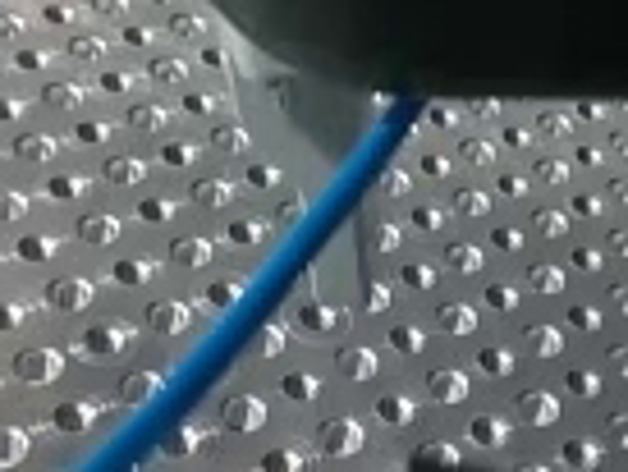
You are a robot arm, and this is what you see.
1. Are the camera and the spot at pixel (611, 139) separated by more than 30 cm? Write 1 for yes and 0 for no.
1
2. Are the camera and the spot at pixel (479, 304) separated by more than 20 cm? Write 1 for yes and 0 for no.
1
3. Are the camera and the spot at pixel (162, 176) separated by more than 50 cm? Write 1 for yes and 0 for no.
0
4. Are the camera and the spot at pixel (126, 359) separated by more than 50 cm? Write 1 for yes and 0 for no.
0
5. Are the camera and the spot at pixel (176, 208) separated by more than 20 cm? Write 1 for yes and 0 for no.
1
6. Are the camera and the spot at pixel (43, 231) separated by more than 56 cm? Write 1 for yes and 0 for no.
0
